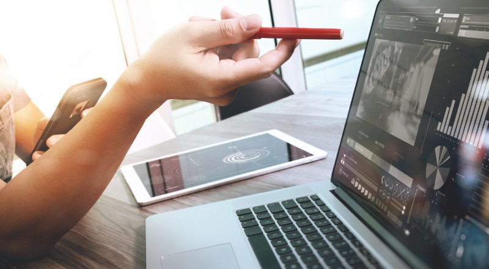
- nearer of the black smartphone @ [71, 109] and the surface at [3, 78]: black smartphone @ [71, 109]
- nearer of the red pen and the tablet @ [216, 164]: red pen
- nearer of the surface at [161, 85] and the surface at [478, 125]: surface at [478, 125]
